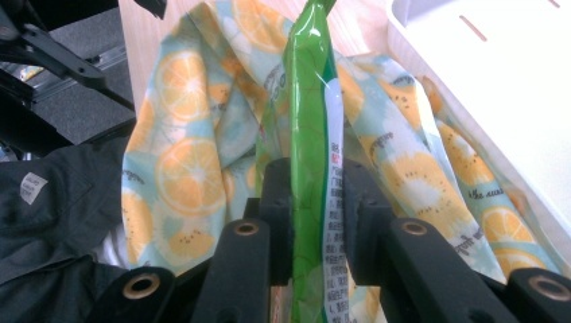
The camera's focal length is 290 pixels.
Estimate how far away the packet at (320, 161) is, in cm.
8.9
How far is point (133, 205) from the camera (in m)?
0.166
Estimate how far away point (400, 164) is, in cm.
14.6
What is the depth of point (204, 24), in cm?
19.5
